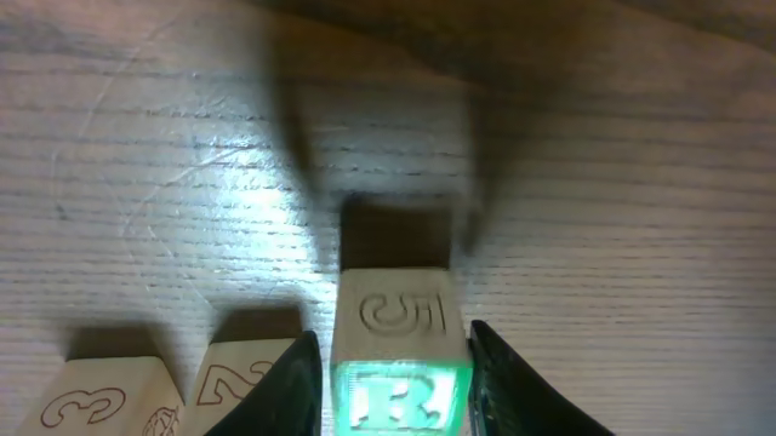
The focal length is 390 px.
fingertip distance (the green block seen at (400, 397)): 1.3 cm
